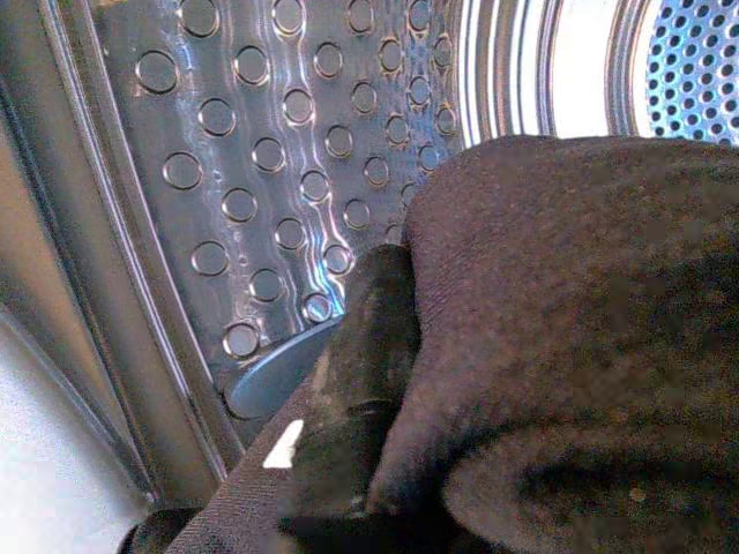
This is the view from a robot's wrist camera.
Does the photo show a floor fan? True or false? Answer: False
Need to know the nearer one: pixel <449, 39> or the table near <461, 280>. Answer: Table not found
